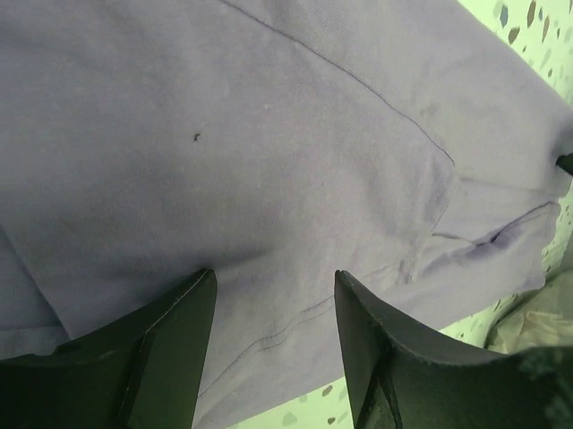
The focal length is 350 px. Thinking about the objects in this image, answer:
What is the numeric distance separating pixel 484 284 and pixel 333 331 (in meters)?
0.241

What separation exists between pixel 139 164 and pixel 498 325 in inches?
20.26

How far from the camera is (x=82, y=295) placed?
121 millimetres

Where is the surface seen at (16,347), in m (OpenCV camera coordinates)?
(-0.091, 0.043, 0.113)

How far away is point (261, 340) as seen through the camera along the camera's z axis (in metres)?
0.183

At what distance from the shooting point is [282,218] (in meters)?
0.166

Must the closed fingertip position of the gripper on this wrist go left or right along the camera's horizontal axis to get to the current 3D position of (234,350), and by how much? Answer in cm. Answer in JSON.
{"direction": "left", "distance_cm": 2.1}

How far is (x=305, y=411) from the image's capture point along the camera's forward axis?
23.6 centimetres

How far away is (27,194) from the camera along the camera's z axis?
103 millimetres

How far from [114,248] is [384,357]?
9.8 centimetres

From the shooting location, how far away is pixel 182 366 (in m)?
0.100

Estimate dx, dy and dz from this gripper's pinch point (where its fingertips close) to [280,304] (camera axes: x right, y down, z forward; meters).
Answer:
(0.002, 0.021, 0.035)

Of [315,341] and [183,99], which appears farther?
[315,341]

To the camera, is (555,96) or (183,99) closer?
(183,99)

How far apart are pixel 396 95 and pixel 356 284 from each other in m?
0.128

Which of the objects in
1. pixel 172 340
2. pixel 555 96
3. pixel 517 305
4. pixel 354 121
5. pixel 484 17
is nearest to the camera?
pixel 172 340

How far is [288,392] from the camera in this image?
0.704ft

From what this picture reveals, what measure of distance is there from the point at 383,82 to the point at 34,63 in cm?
15.7

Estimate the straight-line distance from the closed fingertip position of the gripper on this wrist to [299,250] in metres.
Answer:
0.034

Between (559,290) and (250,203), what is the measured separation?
2.119ft

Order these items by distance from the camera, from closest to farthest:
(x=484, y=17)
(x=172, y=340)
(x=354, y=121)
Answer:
(x=172, y=340)
(x=354, y=121)
(x=484, y=17)

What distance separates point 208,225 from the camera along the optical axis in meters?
0.143

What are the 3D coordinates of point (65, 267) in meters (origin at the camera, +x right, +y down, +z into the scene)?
(-0.076, 0.017, 0.116)

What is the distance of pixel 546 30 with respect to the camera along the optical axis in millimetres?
308

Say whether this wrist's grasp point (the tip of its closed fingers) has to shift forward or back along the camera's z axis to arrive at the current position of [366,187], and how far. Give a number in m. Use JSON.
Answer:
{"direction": "forward", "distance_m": 0.053}

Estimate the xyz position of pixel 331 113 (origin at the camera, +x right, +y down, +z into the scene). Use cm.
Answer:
(1.9, -5.1, 17.1)

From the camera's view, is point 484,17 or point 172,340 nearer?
point 172,340
